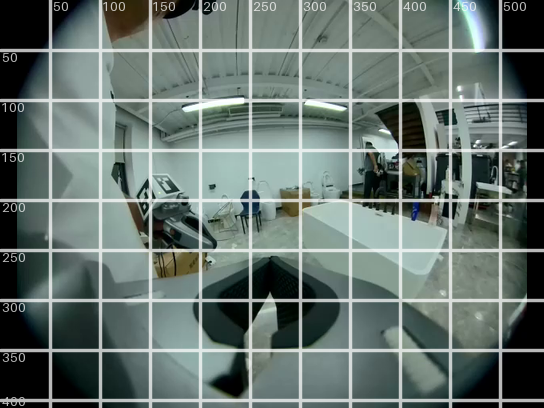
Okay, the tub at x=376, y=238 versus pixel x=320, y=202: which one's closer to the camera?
tub at x=376, y=238
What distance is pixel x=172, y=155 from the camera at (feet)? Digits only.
9.3
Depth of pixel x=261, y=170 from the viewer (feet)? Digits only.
11.4
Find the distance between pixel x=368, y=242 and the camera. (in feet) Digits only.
2.3
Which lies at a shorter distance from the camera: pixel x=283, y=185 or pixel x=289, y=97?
pixel x=289, y=97
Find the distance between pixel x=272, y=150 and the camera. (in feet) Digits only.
11.2
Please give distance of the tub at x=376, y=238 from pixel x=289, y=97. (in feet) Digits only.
10.6
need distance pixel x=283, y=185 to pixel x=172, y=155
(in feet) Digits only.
11.6
